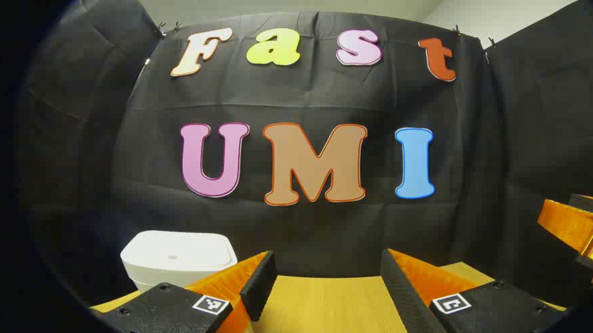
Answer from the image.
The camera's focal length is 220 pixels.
**Question:** quick check: the point at column 290, row 289 or the point at column 324, row 301 closer to cam?
**Answer:** The point at column 324, row 301.

**Question:** quick check: the point at column 322, row 21 or the point at column 467, row 101 closer to cam?
**Answer:** The point at column 467, row 101.

**Question:** i need the depth for the point at column 288, row 149
Measure in millimetres.
**Answer:** 664 mm.

**Question:** How much distance separates the camera from the point at column 354, row 141 in millimetres?
**Answer:** 649 mm.

**Question:** distance camera the point at column 335, row 185
Measure in millimetres.
**Answer:** 664 mm.

**Question:** Estimate the real-world distance between the point at column 467, row 101 and the point at column 354, row 141. Measure in millimetres.
**Answer:** 438 mm.

